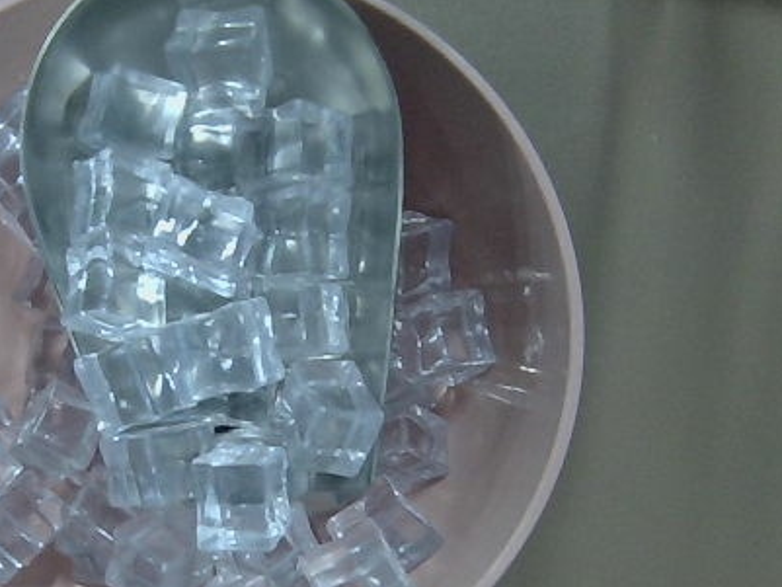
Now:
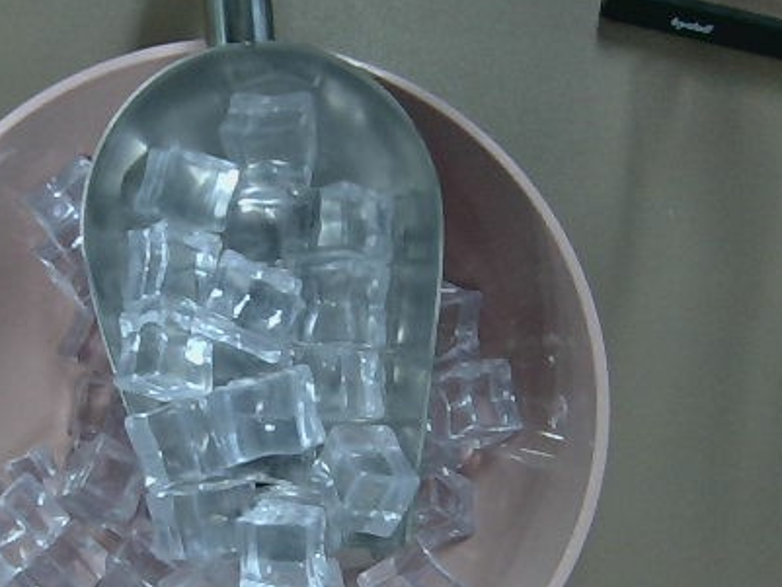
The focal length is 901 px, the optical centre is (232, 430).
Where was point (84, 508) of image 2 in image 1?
[40, 458]
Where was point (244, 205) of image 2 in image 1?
[196, 132]
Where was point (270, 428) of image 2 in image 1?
[226, 365]
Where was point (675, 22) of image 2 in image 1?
out of view
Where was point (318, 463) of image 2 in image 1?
[279, 401]
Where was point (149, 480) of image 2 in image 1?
[102, 425]
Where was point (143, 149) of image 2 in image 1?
[86, 72]
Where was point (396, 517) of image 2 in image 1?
[362, 456]
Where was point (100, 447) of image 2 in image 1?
[53, 393]
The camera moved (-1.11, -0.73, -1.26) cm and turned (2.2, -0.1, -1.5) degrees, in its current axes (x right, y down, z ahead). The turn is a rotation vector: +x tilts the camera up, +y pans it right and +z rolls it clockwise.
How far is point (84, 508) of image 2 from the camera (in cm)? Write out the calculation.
Match in image 1: (40, 458)
Lens distortion: small
Without the rotation = (40, 458) rotated by (-2.2, 0.1, 1.5) degrees = (40, 488)
Parallax in x = 40 − 84 = -44 px
Pixels from centre = 40 − 232 = -192 px
Depth = (focal length × move right − pixels from centre × move ahead) ÷ parallax = (901 × (-1.11) − (-192) × (-1.26)) ÷ (-44) = (-1000.11 − 241.92) ÷ (-44) = -1242.03 ÷ (-44) = 28.2 cm
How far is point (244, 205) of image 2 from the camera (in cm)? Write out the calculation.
Match in image 1: (196, 132)
Lens distortion: small
Without the rotation = (196, 132) rotated by (-2.2, 0.1, 1.5) degrees = (205, 169)
Parallax in x = 205 − 244 = -39 px
Pixels from centre = 205 − 232 = -27 px
Depth = (focal length × move right − pixels from centre × move ahead) ÷ parallax = (901 × (-1.11) − (-27) × (-1.26)) ÷ (-39) = (-1000.11 − 34.02) ÷ (-39) = -1034.13 ÷ (-39) = 26.5 cm
